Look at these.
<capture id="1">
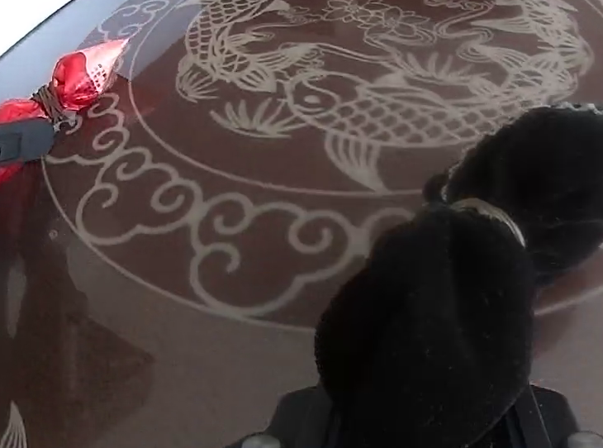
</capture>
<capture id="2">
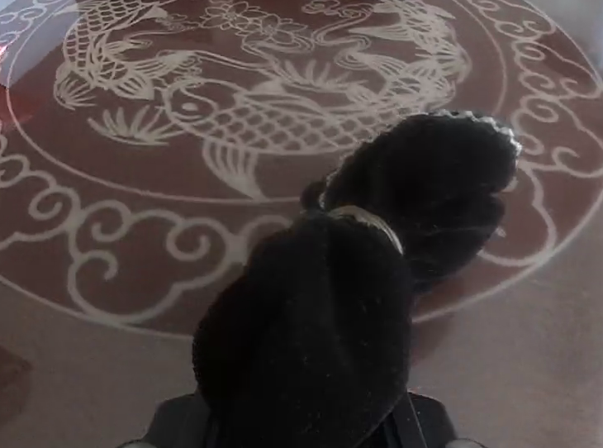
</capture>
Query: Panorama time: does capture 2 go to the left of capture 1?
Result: No.
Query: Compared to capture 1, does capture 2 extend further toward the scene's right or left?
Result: Right.
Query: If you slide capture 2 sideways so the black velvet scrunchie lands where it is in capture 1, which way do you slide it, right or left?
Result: Right.
